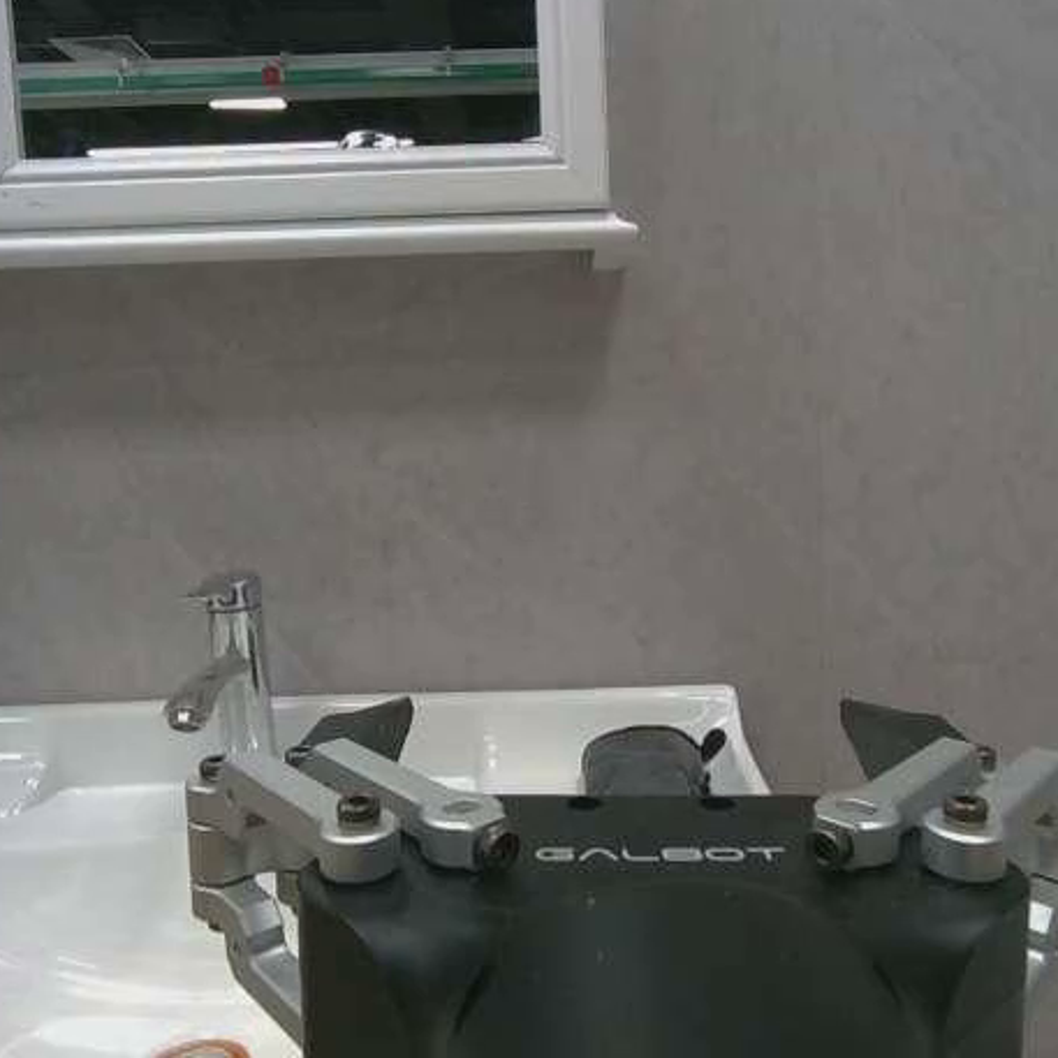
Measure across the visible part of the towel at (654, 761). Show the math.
Actual size ≈ 9.9 cm
Opposite edges: (582, 761), (709, 761)
Size in pixels = 709 - 582 = 127 px
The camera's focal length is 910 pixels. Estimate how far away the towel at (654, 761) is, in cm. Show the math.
Depth = focal length × actual size / size in pixels = 910 × 9.9 / 127 = 70.9 cm
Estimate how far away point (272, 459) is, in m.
0.782
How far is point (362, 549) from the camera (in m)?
0.790
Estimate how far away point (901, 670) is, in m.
0.812
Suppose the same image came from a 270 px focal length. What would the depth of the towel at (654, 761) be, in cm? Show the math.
Depth = focal length × actual size / size in pixels = 270 × 9.9 / 127 = 21.0 cm
